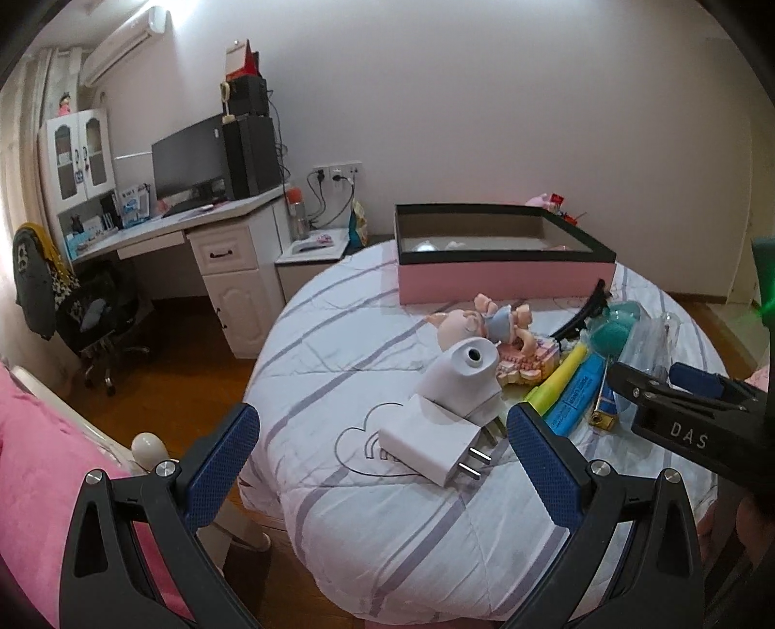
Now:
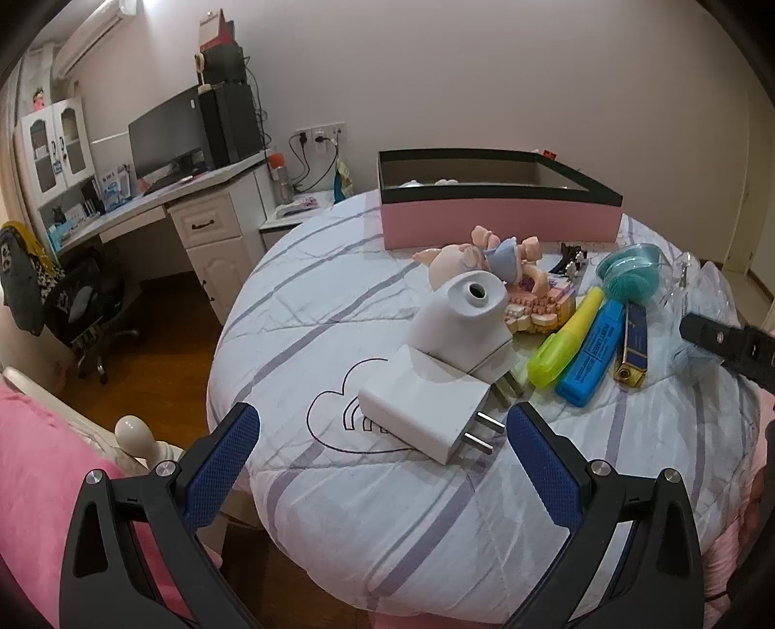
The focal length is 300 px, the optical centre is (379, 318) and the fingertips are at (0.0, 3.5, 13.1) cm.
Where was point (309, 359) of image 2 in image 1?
[336, 400]
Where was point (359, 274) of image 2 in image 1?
[378, 327]
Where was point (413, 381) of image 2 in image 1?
[421, 422]
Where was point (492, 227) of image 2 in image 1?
[494, 290]
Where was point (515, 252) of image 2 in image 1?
[509, 318]
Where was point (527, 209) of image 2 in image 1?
[527, 269]
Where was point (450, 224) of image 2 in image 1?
[458, 283]
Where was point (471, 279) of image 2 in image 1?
[470, 345]
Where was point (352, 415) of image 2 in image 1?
[372, 447]
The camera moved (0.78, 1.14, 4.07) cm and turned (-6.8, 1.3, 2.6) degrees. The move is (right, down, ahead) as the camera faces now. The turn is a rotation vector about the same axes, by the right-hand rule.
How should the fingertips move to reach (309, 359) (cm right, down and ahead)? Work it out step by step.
In image 1: (336, 400)
Lens distortion: small
Corrected for the turn = (336, 400) rotated by (6.8, -1.3, -2.6) degrees = (333, 365)
Parallax in x = 333 - 309 = 24 px
Pixels from centre = 333 - 379 = -46 px
Depth = (focal length × move right - pixels from centre × move ahead) / parallax = (300 × 0.78 - (-46) × 4.07) / 24 = (234 - (-187.22)) / 24 = 421.22 / 24 = 17.6 cm
Right of the camera ≈ -4.2 cm
Down from the camera ≈ 2.5 cm
From the fingertips = (right, down, depth) - fingertips = (-4.2, 2.5, 17.6) - (0.0, 3.5, 13.1) = (-4.2, -1.0, 4.5) cm
Between the fingers? no
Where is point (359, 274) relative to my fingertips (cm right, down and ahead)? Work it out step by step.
In image 1: (378, 327)
Lens distortion: small
Corrected for the turn = (378, 327) rotated by (6.8, -1.3, -2.6) degrees = (371, 292)
Parallax in y = 292 - 274 = 18 px
Pixels from centre = 292 - 318 = -26 px
Depth = (focal length × move down - pixels from centre × move ahead) / parallax = (300 × 1.14 - (-26) × 4.07) / 18 = (342 - (-105.82)) / 18 = 447.82 / 18 = 24.9 cm
Right of the camera = (x - centre x) × depth / focal length = (359 - 379) × 24.9 / 300 = -1.7 cm
Down from the camera = (y - centre y) × depth / focal length = (274 - 318) × 24.9 / 300 = -3.7 cm
From the fingertips = (right, down, depth) - fingertips = (-1.7, -3.7, 24.9) - (0.0, 3.5, 13.1) = (-1.7, -7.2, 11.8) cm
Between the fingers? no
